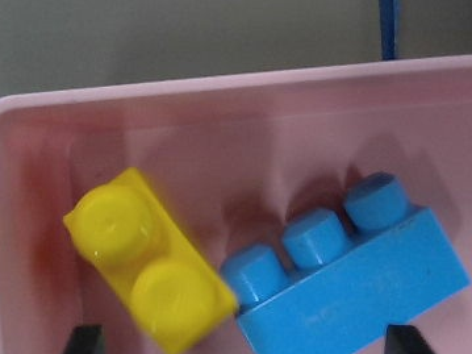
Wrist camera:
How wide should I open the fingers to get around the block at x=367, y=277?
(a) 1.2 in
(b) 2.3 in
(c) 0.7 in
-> (b) 2.3 in
